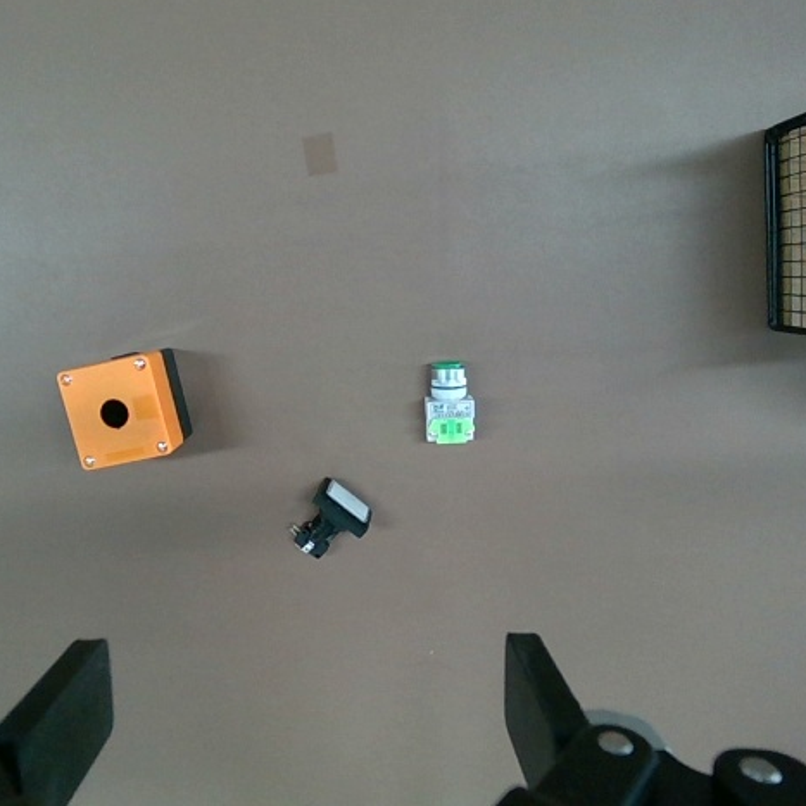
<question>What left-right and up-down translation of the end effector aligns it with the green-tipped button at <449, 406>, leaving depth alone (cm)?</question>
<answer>Right: 8.5 cm / up: 2.5 cm.</answer>
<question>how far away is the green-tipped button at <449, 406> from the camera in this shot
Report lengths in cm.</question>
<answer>About 52.6 cm.</answer>
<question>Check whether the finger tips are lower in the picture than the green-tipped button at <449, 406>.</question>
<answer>Yes.</answer>
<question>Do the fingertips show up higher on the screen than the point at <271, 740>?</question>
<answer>Yes.</answer>
